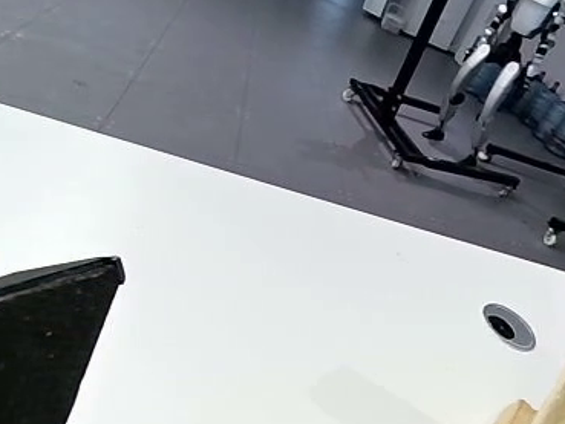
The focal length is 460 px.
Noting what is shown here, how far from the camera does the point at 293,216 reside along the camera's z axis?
1.506 ft

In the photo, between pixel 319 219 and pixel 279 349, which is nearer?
pixel 279 349

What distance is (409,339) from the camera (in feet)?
1.214

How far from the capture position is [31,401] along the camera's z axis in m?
0.079

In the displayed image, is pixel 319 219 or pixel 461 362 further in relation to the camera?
pixel 319 219

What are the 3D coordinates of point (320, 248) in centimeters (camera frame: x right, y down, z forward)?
(3.6, 3.5, 43.1)

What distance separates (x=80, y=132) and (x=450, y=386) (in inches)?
15.42

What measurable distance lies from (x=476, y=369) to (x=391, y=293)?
0.322ft

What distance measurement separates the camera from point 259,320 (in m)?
0.341

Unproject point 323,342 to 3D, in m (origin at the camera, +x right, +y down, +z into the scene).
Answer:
(0.031, 0.097, 0.341)

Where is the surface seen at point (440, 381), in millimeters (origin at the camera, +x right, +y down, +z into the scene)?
(122, 133, 341)

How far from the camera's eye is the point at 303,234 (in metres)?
0.441

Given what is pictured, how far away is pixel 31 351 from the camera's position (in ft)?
0.258

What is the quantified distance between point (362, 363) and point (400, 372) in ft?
0.105

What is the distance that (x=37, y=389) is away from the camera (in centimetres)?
8.0

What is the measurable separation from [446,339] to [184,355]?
0.219 metres

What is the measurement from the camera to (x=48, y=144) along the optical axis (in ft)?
1.422

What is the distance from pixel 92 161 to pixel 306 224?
19.2 centimetres

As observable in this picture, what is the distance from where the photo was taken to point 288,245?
0.421m

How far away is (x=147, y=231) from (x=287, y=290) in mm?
116

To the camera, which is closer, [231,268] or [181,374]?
[181,374]
